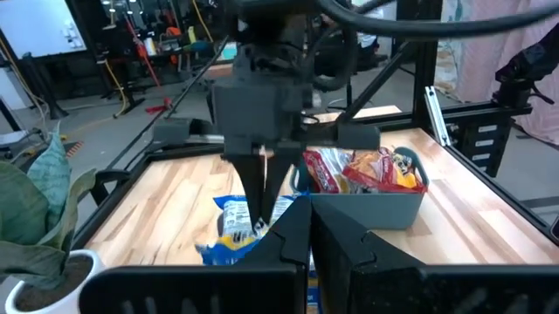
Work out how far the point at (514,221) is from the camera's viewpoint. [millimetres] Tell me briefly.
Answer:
Seen from the camera, the point at (514,221) lies at a depth of 422 millimetres.
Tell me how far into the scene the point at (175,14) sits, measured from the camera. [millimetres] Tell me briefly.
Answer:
The camera sees the point at (175,14) at a depth of 4145 millimetres.
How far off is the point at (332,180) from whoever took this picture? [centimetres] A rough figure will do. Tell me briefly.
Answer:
From where the picture was taken, the point at (332,180) is about 43 centimetres away.
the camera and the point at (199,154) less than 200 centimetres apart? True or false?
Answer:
True.
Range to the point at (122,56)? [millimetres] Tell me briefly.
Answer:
From the lens, the point at (122,56) is about 4218 millimetres away.
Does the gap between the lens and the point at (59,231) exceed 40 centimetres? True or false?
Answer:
False.
